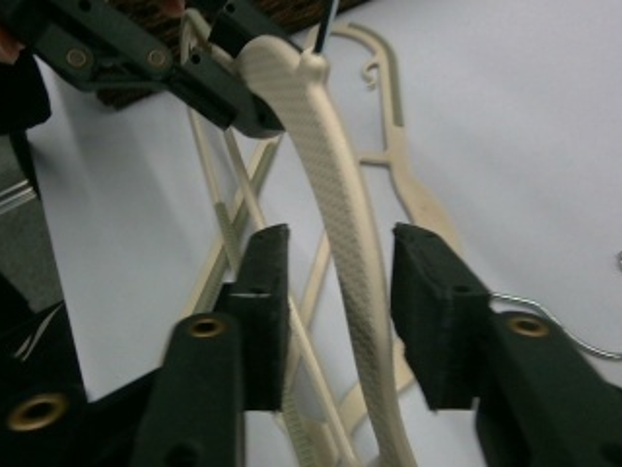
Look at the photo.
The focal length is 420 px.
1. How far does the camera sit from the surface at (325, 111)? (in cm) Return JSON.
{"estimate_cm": 9.7}
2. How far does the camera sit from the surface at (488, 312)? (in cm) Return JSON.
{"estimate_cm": 7.5}
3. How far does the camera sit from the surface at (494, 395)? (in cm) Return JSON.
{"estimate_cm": 7.0}
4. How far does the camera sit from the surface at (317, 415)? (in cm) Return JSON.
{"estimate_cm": 17.4}
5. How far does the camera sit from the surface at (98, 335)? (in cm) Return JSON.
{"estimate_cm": 20.8}
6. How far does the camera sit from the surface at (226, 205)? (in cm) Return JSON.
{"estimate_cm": 24.3}
